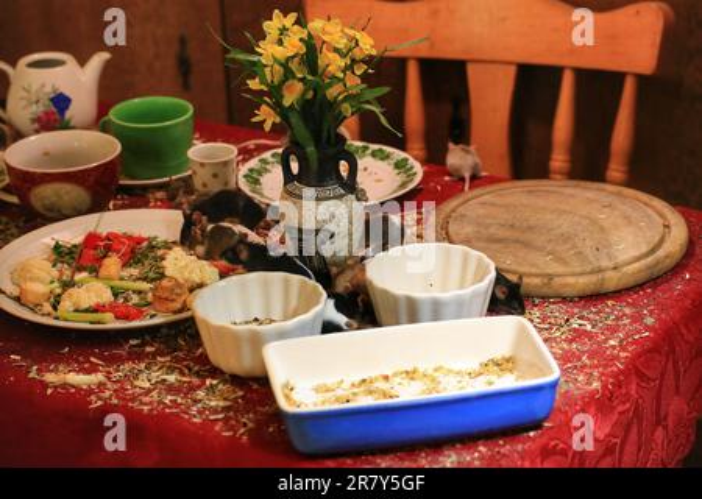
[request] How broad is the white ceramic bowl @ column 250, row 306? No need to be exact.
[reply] Around 0.1 m.
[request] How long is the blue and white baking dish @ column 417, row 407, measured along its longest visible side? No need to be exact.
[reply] Around 0.2 m.
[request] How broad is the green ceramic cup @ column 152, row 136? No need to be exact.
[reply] Around 0.1 m.
